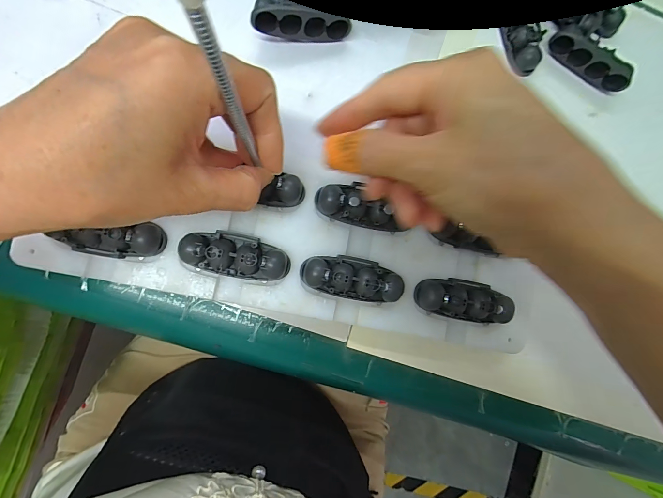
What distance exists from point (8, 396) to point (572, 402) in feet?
1.76

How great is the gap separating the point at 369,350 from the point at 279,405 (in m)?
0.12

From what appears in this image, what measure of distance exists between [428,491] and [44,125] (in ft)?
4.40

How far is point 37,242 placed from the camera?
7.53 inches

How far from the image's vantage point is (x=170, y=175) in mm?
129

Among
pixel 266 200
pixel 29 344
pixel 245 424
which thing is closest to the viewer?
pixel 266 200

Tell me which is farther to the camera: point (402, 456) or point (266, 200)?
point (402, 456)

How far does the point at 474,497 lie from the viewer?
1.09 m

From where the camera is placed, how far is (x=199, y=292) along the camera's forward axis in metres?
0.20

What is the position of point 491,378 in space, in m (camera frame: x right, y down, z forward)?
(0.115, 0.092, 0.240)

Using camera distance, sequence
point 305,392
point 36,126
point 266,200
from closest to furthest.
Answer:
point 36,126 < point 266,200 < point 305,392

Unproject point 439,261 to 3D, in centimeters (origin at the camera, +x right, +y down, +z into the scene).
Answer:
(7.1, 0.8, 21.9)

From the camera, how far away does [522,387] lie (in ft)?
0.79

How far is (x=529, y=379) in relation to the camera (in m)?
0.24

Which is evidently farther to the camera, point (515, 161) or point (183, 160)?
point (183, 160)

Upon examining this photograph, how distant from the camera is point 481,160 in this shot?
11.8 cm

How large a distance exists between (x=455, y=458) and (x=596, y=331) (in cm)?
119.5

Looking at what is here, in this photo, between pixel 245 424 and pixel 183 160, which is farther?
pixel 245 424

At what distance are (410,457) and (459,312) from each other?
110.3 cm

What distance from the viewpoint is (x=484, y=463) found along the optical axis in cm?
110.7

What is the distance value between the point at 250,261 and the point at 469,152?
126 mm

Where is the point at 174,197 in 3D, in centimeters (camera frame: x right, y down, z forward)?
(-6.4, -2.1, 13.6)

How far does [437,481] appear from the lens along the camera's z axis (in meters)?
1.09
